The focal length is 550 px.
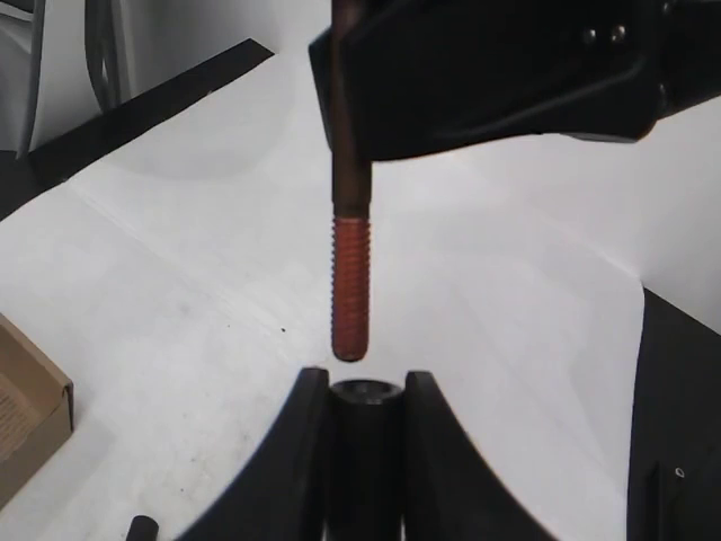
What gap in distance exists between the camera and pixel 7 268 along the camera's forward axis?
400 millimetres

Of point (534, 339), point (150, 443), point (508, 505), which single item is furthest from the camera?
point (534, 339)

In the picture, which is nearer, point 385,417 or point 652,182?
point 385,417

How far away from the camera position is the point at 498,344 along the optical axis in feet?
1.49

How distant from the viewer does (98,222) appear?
0.45 m

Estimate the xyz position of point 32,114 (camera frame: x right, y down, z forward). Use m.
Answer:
(-0.304, -0.122, 0.520)

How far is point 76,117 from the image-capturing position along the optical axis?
57.1 cm

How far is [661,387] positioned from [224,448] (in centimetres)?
35.9

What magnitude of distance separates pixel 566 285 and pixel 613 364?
8.7 cm

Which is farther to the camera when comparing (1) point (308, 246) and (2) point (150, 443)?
(1) point (308, 246)

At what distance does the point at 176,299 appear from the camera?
41.1cm

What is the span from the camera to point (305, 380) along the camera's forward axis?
10.6 centimetres

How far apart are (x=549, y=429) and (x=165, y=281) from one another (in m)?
0.30

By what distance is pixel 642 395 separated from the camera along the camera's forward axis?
45.9 cm

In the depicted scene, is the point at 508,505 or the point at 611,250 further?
the point at 611,250

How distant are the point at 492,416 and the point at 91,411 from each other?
264 mm

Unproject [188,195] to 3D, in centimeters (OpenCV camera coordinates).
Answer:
(-15.4, -4.6, 49.9)

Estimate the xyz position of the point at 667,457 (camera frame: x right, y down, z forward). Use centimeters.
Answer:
(22.7, 15.6, 41.7)

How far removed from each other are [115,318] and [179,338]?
47 mm

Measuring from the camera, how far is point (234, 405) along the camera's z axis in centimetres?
35.8

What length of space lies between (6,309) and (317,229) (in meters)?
0.24

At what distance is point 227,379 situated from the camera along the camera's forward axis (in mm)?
371

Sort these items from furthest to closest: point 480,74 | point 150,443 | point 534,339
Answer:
point 534,339, point 150,443, point 480,74
